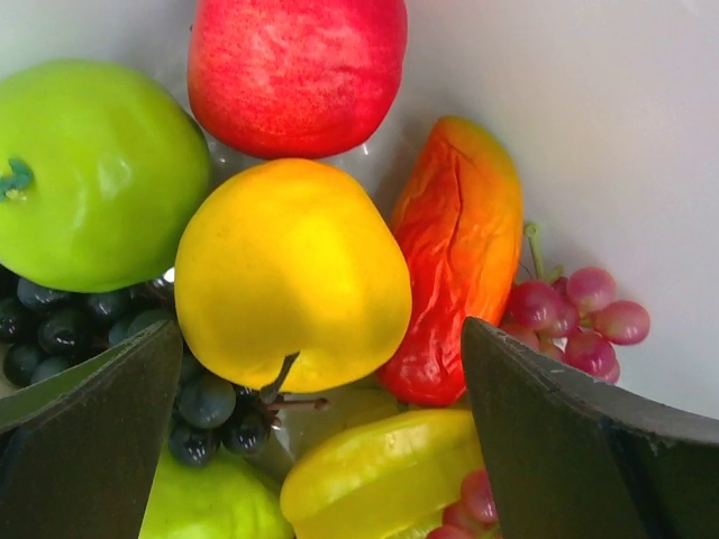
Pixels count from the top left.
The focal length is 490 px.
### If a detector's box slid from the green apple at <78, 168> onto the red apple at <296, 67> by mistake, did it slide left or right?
right

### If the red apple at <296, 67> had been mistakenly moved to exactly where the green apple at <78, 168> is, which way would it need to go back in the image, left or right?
right

